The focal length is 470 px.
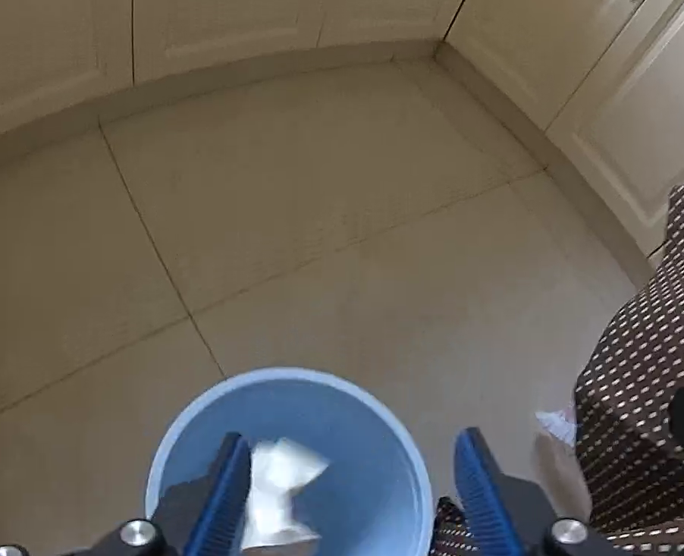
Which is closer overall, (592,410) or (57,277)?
(592,410)

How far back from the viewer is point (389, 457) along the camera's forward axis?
1.343 feet

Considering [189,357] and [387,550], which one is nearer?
[387,550]

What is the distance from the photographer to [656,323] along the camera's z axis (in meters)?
0.307

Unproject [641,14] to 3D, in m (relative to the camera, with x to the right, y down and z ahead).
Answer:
(0.623, -0.582, 0.727)

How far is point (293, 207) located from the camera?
32.80 inches

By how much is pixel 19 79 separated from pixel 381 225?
0.719 meters

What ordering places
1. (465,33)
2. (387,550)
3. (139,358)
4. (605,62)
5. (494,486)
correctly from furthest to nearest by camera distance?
(465,33), (605,62), (139,358), (387,550), (494,486)

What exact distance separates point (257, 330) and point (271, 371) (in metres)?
0.296

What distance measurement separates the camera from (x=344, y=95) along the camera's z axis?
1.041 metres

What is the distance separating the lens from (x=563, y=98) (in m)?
0.988

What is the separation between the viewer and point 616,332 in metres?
0.346

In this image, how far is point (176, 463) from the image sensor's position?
0.353 m

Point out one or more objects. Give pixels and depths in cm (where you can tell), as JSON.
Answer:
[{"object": "blue bin", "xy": [408, 546], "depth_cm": 35.8}, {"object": "white paper wad", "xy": [283, 504]}]

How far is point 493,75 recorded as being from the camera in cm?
112.5

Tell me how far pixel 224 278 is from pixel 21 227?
38.3 cm

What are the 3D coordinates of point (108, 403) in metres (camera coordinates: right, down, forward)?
(-0.327, 0.169, 0.579)

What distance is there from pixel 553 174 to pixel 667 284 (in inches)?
33.72
